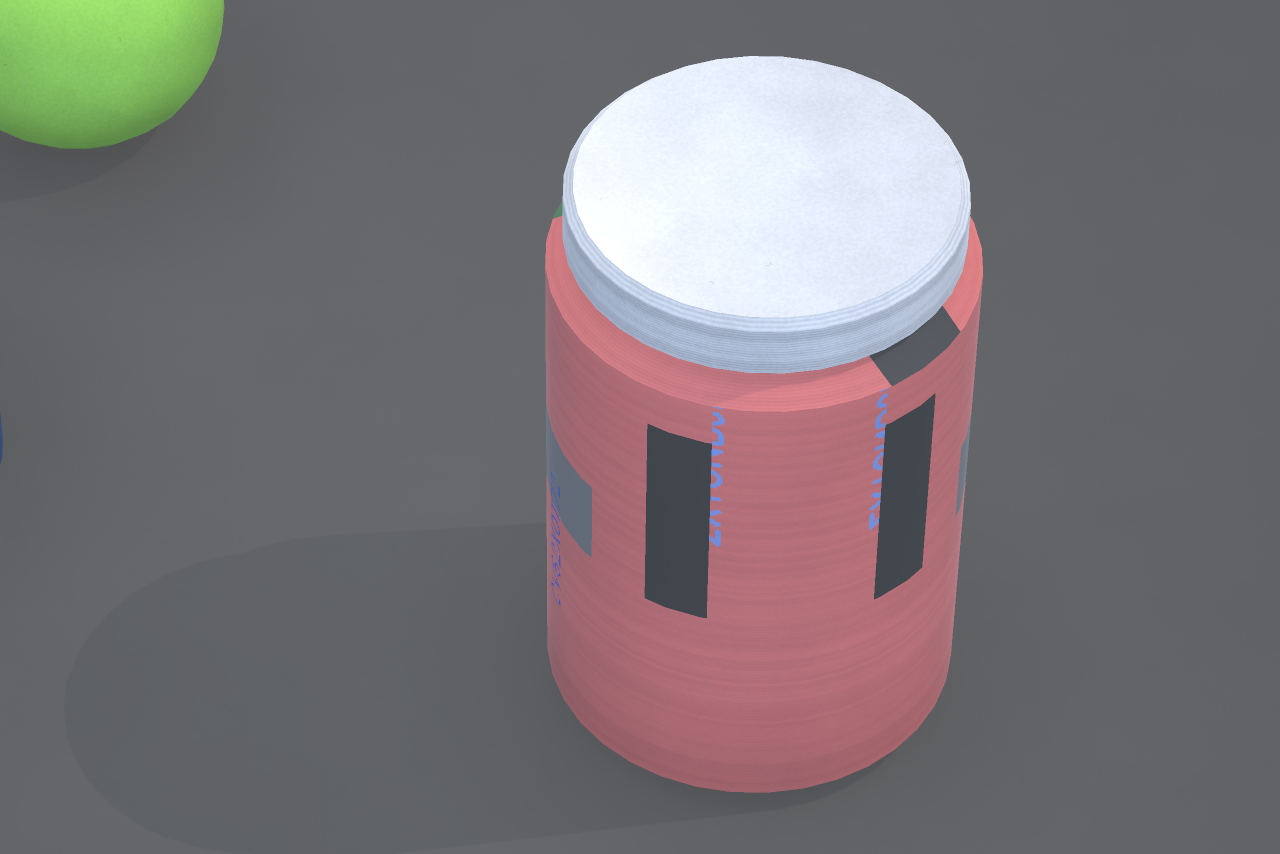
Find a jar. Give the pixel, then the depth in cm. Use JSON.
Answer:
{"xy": [757, 421], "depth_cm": 91.8}

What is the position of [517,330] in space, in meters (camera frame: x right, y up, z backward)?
(-0.029, 0.023, -1.104)

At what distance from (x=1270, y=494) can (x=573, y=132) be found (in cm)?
20.0

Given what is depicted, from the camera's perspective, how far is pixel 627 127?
94.4 centimetres

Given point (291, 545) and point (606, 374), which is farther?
point (291, 545)

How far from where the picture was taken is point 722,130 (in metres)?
0.944

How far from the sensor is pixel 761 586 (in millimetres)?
952

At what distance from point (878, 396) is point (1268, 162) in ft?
0.842

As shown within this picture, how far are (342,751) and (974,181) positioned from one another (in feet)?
0.765

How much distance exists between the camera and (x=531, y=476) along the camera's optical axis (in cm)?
107.0

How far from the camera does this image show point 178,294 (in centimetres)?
111.1

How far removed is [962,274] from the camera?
0.939 meters

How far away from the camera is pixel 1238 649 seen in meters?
1.035

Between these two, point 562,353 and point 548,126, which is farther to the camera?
point 548,126

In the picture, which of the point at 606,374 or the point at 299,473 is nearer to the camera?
the point at 606,374

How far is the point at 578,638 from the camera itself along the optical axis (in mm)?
993

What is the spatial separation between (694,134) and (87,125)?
0.738 feet

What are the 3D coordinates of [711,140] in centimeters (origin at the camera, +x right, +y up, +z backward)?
(1.4, 5.7, -94.2)
